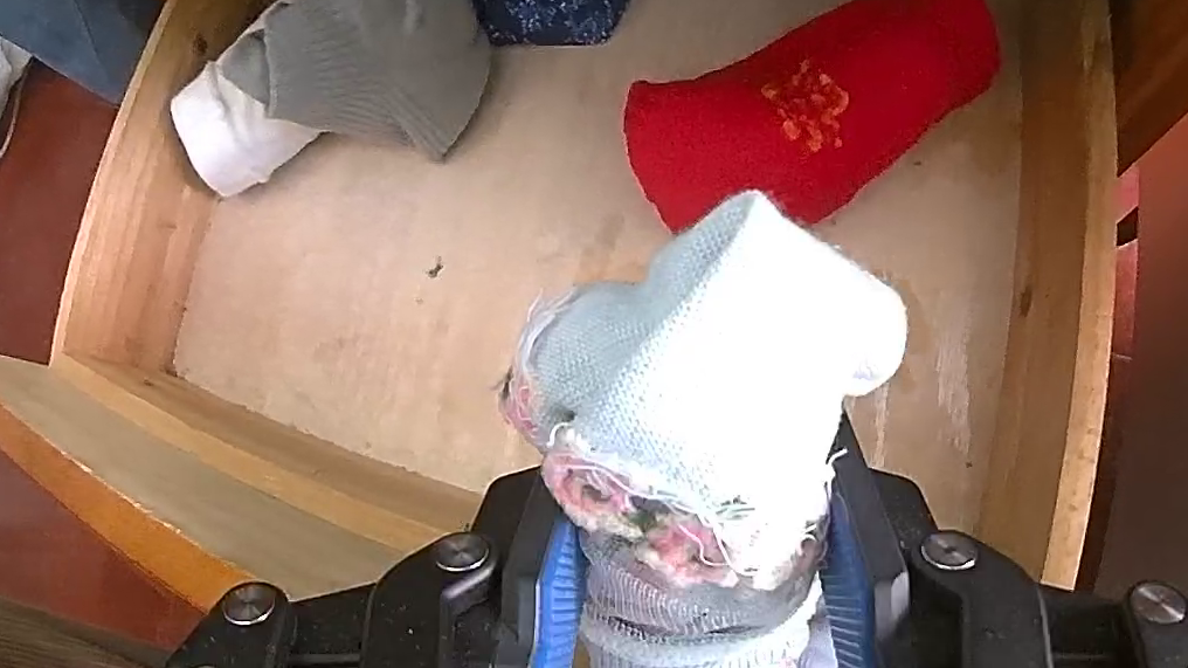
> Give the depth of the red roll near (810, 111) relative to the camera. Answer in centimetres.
20.8 cm.
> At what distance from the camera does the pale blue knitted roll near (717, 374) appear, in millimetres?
80 mm.
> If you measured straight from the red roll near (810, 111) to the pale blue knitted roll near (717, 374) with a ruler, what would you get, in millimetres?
141 mm.
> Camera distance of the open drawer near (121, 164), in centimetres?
22.4 cm.
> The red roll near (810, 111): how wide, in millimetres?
58 mm.
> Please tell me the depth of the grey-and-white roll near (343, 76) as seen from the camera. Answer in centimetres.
22.0 cm.
